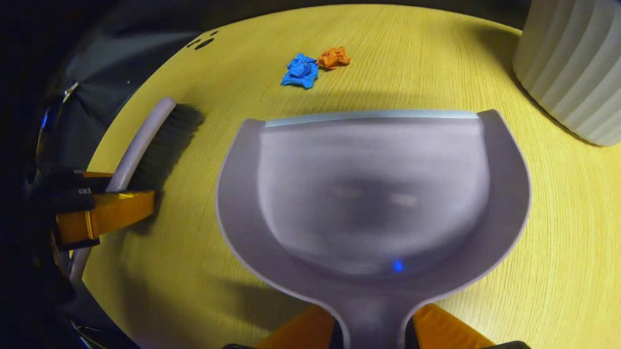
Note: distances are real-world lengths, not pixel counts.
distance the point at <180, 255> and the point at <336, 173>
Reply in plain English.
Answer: Going straight from the point at <180, 255> to the point at <336, 173> covers 7.4 in.
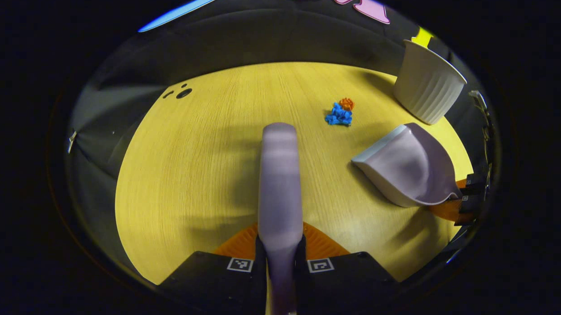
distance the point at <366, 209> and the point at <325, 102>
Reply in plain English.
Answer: Going straight from the point at <366, 209> to the point at <325, 102> covers 9.4 in.
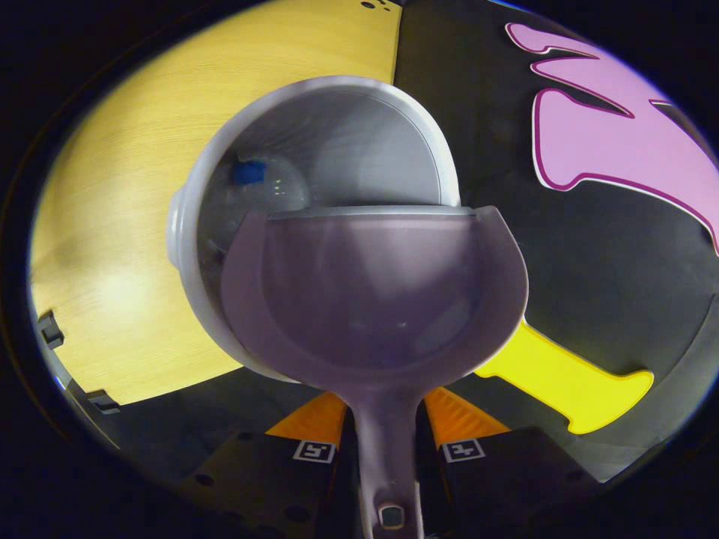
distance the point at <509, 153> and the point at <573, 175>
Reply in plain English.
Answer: Going straight from the point at <509, 153> to the point at <573, 175> covers 3.9 in.
